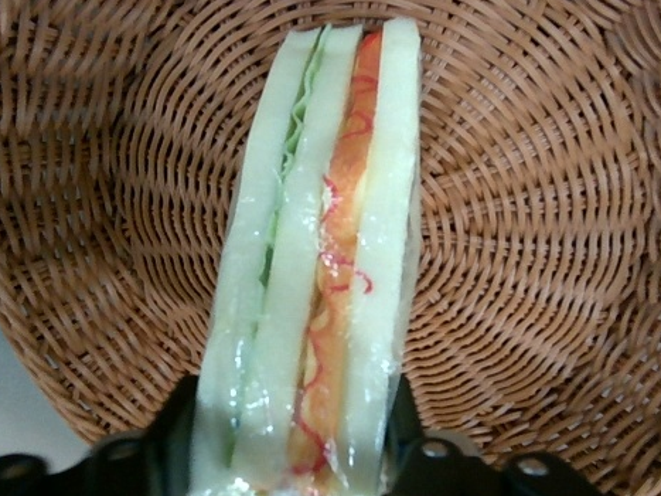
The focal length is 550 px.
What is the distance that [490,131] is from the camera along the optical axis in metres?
0.197

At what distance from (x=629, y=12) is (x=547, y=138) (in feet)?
0.155

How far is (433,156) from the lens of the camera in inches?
8.07

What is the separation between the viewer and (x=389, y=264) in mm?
142

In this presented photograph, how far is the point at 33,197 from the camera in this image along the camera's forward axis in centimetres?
21.6

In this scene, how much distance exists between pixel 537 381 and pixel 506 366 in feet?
0.054

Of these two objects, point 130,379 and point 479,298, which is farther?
point 130,379

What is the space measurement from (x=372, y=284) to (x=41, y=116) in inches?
5.74

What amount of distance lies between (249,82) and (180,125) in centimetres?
3.4

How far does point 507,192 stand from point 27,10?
0.176 metres

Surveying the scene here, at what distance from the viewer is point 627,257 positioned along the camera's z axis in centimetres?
20.4

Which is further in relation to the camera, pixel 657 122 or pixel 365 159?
pixel 657 122

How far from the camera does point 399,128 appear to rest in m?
0.155

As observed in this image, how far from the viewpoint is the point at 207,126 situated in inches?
8.67

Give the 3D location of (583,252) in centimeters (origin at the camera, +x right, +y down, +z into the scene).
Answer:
(9.7, 0.2, 20.6)

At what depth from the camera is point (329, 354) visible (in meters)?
0.135

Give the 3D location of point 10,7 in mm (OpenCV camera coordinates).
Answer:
(-100, -75, 170)

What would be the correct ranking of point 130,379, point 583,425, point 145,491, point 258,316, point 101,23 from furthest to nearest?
point 130,379
point 583,425
point 101,23
point 258,316
point 145,491

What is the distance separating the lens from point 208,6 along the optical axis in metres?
0.199

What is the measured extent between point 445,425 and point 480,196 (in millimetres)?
111

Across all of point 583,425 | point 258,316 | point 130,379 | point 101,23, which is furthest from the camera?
point 130,379

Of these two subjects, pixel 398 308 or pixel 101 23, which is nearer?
pixel 398 308

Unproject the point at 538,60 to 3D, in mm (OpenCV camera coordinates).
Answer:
(71, -64, 183)
